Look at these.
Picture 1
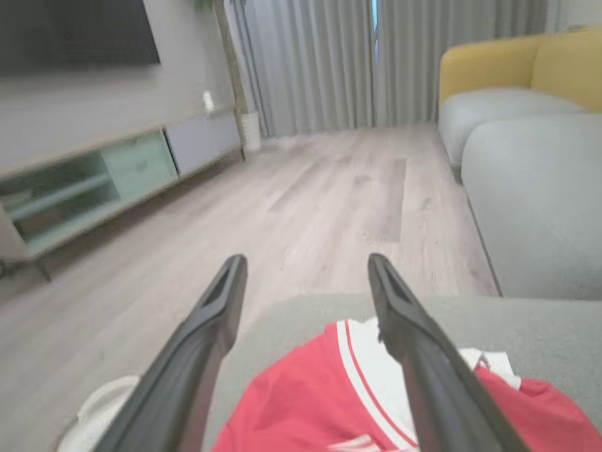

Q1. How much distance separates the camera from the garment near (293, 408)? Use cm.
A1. 24

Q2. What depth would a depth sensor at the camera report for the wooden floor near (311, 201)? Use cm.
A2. 174

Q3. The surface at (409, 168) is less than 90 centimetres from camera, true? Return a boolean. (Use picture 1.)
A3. false

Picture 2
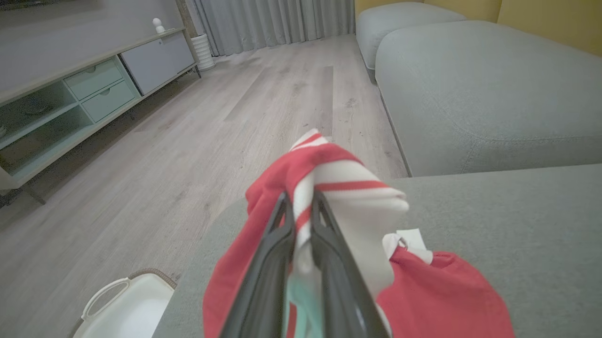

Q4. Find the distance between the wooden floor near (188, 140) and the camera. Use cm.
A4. 140

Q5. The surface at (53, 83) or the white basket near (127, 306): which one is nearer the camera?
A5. white basket near (127, 306)

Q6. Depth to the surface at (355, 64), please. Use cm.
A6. 197

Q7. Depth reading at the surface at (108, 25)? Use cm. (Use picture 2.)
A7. 181

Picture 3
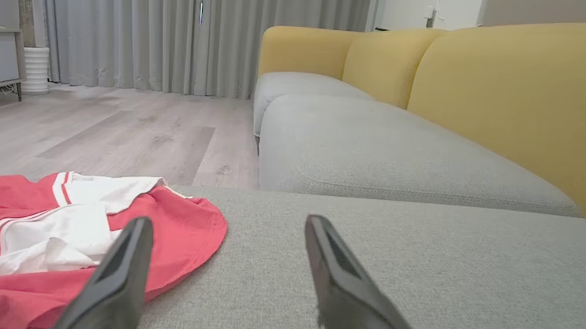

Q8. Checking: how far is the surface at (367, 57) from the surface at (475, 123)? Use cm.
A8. 125

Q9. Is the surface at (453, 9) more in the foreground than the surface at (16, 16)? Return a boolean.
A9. true

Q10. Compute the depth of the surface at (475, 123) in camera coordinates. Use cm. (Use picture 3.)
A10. 126

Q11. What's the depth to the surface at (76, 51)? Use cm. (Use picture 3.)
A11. 345

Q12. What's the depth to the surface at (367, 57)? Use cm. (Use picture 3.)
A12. 240

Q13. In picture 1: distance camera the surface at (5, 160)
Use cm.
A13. 147

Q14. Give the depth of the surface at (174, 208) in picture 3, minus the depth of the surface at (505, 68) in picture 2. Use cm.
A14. -20

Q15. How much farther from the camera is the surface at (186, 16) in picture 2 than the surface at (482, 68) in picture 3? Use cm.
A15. 122

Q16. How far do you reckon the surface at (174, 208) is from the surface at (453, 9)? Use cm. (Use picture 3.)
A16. 218

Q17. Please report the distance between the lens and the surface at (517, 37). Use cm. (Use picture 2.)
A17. 75

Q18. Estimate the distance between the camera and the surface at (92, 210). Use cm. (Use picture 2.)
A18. 103

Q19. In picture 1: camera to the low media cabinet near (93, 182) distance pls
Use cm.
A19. 159

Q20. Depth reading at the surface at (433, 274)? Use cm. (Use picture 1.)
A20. 99

